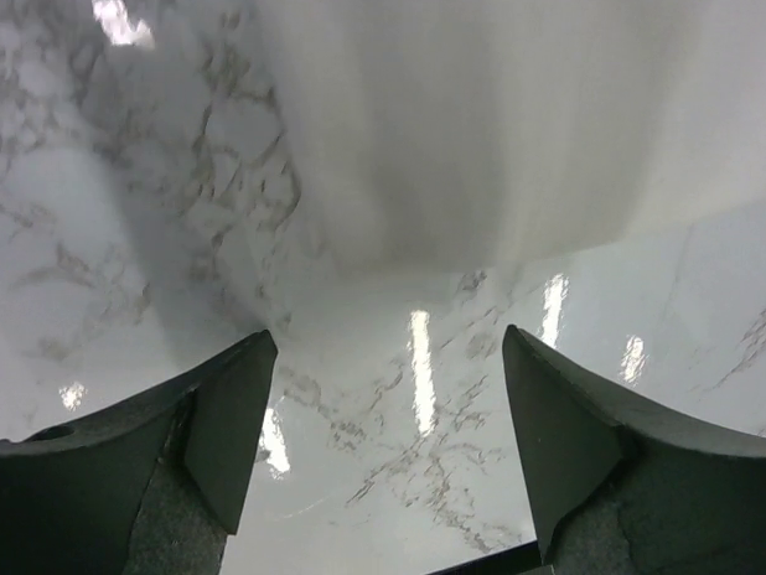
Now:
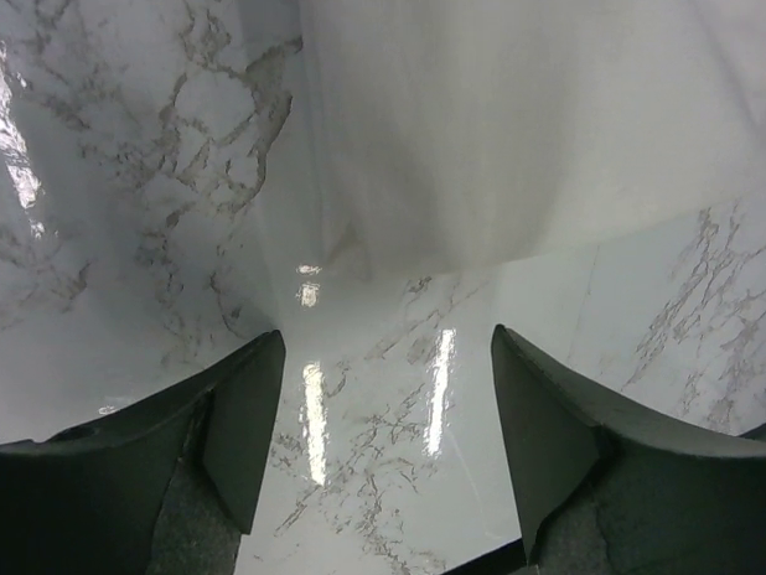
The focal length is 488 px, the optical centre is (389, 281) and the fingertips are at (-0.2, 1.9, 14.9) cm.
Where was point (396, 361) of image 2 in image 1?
[453, 356]
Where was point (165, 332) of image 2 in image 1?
[224, 338]
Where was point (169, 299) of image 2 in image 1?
[224, 309]
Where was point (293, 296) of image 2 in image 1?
[341, 300]
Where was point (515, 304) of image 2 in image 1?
[586, 297]
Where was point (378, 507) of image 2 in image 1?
[446, 486]
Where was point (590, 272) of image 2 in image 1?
[679, 260]
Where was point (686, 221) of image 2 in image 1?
out of view
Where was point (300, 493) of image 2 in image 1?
[367, 472]
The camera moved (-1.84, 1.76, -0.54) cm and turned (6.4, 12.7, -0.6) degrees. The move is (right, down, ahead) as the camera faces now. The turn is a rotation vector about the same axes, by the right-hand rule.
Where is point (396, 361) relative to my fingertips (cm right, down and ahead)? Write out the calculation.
Match in image 1: (453, 356)
Lens distortion: small
Corrected for the turn = (453, 356) rotated by (-6.4, -12.7, 0.6) degrees = (343, 413)
Parallax in x = 343 − 396 = -53 px
Pixels from centre = 343 − 389 = -46 px
Depth = (focal length × move right − pixels from centre × move ahead) ÷ parallax = (488 × (-1.84) − (-46) × (-0.54)) ÷ (-53) = (-897.92 − 24.84) ÷ (-53) = -922.76 ÷ (-53) = 17.4 cm
Right of the camera = (x − centre x) × depth ÷ focal length = (396 − 389) × 17.4 ÷ 488 = 0.2 cm
Down from the camera = (y − centre y) × depth ÷ focal length = (361 − 281) × 17.4 ÷ 488 = 2.9 cm
Offset = (right, down, depth) − fingertips = (0.2, 2.9, 17.4) − (-0.2, 1.9, 14.9) = (0.4, 1.0, 2.5) cm
Between the fingers? no
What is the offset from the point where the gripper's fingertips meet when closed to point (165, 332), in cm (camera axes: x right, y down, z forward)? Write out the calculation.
Match in image 1: (224, 338)
Lens distortion: small
Corrected for the turn = (224, 338) rotated by (-6.4, -12.7, 0.6) degrees = (85, 401)
Parallax in x = 85 − 165 = -80 px
Pixels from centre = 85 − 389 = -304 px
Depth = (focal length × move right − pixels from centre × move ahead) ÷ parallax = (488 × (-1.84) − (-304) × (-0.54)) ÷ (-80) = (-897.92 − 164.16) ÷ (-80) = -1062.08 ÷ (-80) = 13.3 cm
Right of the camera = (x − centre x) × depth ÷ focal length = (165 − 389) × 13.3 ÷ 488 = -6.1 cm
Down from the camera = (y − centre y) × depth ÷ focal length = (332 − 281) × 13.3 ÷ 488 = 1.4 cm
Offset = (right, down, depth) − fingertips = (-6.1, 1.4, 13.3) − (-0.2, 1.9, 14.9) = (-5.9, -0.5, -1.6) cm
Between the fingers? no
